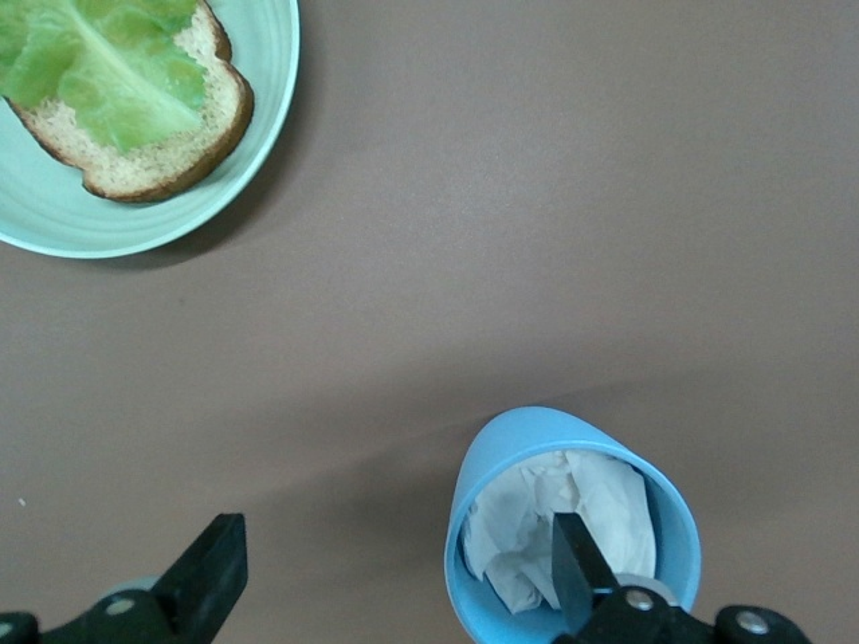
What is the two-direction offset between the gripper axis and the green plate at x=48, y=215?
177 mm left, 109 mm up
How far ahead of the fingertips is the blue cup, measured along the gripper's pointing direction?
31 mm
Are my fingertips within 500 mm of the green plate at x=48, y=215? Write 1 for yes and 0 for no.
1
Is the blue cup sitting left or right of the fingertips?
right
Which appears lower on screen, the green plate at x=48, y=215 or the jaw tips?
the jaw tips
